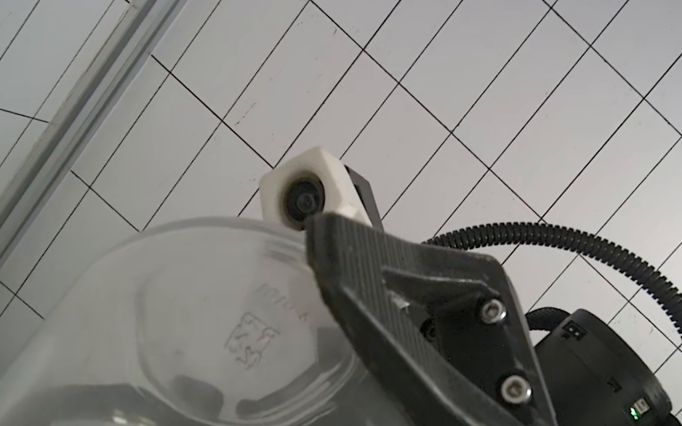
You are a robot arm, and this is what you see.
<question>What is the distance between the camera and the surface at (418, 400)? Answer in centimetres. Digits only.</question>
<answer>8.1</answer>
<question>The surface at (46, 38) is how far from the camera? Answer in centimetres. Digits only.</question>
<answer>53.6</answer>
<question>distance from camera to the surface at (391, 9)? Answer in centimetres. Digits only.</question>
<answer>58.4</answer>
<question>Camera-to-surface at (86, 177) range? Answer in centimetres. Digits only.</question>
<answer>63.0</answer>
<question>Say the depth of the surface at (54, 123). Answer in centimetres. Digits only.</question>
<answer>60.8</answer>
<question>How far is the surface at (290, 129) from me, looking through this camera? Answer in centimetres. Digits only.</question>
<answer>59.8</answer>
<question>What distance separates the surface at (46, 38) from the surface at (290, 129)? Answer in centimetres. Digits only.</question>
<answer>25.0</answer>
<question>Please tell me the depth of the surface at (7, 115) as seen from the camera. Answer in centimetres. Digits only.</question>
<answer>55.4</answer>
